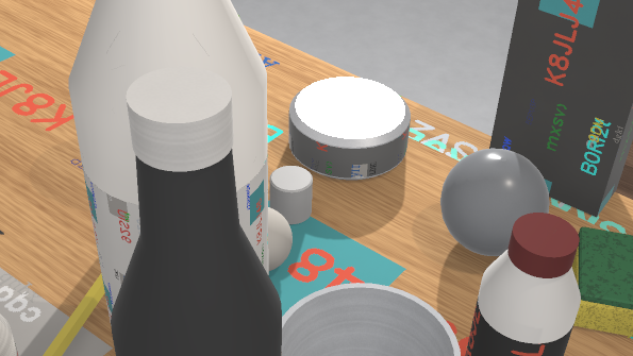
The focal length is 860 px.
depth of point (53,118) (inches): 25.2
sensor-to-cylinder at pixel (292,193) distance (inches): 21.2
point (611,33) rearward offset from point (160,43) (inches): 7.5
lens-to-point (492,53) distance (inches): 102.7
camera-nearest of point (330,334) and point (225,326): point (225,326)
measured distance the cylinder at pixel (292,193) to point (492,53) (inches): 85.7
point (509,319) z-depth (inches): 15.3
